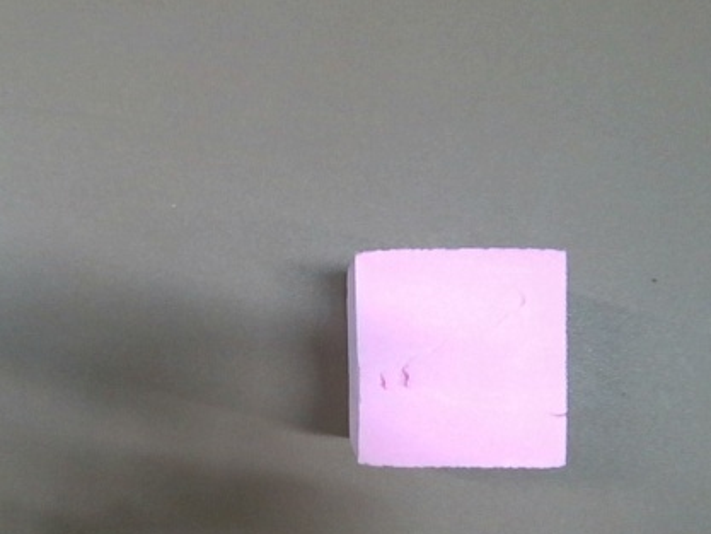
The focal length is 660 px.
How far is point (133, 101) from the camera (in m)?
0.25
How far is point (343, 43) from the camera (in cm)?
24.6
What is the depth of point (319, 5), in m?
0.25
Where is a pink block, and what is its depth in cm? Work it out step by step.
Position in the image: (457, 328)
Edges: (457, 249), (457, 466)
Span in the image = 466 - 249 = 217 px
True span ≈ 6.2 cm
Depth = focal length · true span / span in the image = 660 · 6.2 / 217 = 18.9 cm
